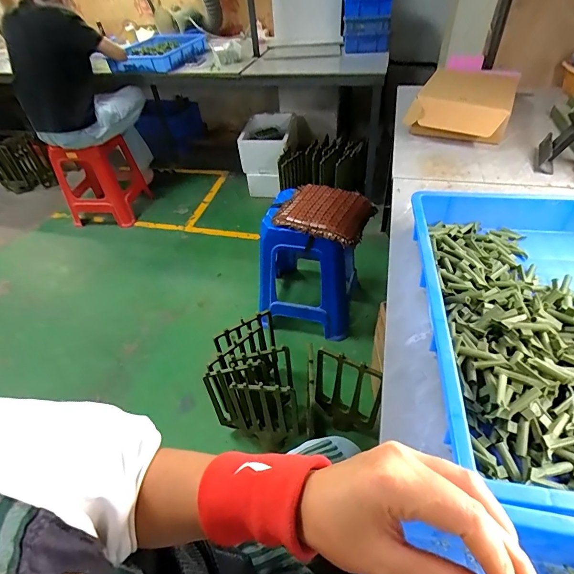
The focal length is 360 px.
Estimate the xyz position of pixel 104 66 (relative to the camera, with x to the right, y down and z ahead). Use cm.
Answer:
(-87.0, -105.2, 172.0)

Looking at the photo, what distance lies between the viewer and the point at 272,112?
215.8 cm

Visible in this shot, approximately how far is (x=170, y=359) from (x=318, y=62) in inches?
65.21

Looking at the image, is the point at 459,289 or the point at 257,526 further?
the point at 459,289

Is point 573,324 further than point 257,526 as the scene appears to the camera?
Yes

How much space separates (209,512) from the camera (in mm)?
272

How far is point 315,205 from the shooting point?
4.103 feet

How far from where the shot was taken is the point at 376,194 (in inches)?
82.05

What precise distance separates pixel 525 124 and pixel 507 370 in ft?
3.243

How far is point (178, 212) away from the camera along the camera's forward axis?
228.2cm

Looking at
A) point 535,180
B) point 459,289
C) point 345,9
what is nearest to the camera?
point 459,289

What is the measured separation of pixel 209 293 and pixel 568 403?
159.5 cm

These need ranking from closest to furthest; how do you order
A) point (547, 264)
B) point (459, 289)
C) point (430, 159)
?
point (459, 289) < point (547, 264) < point (430, 159)

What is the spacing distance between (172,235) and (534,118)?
1.700 meters

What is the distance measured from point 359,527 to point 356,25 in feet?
6.879

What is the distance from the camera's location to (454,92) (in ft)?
3.428

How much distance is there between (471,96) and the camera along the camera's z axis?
1035 mm

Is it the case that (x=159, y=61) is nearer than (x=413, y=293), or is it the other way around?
(x=413, y=293)

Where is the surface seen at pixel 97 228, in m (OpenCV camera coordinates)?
(-1.139, -0.351, 2.162)

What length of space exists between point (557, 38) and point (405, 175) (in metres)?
0.941

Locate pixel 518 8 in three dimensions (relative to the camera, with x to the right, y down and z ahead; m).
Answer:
(0.794, -0.955, 1.234)

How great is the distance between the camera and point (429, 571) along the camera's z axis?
0.657ft

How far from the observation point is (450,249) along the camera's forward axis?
2.103 ft
